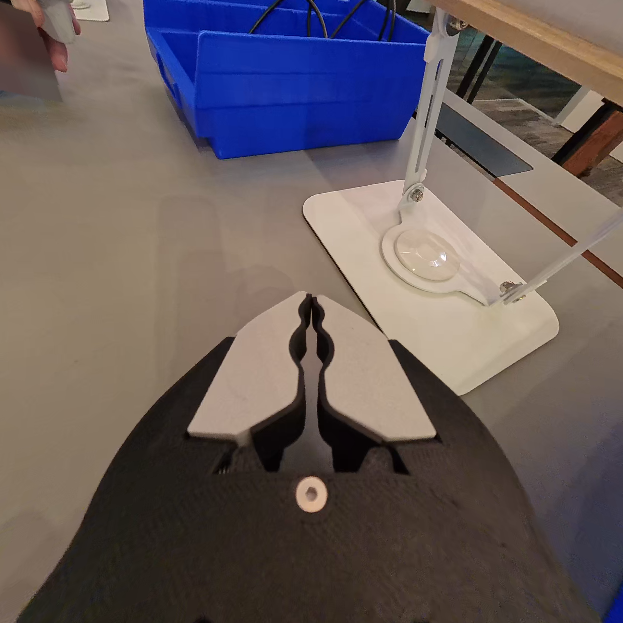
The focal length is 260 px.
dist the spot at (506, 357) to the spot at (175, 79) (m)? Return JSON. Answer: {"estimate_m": 0.397}
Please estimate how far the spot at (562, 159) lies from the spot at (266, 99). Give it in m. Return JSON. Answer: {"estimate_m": 1.954}
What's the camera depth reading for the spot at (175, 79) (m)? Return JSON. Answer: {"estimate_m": 0.260}
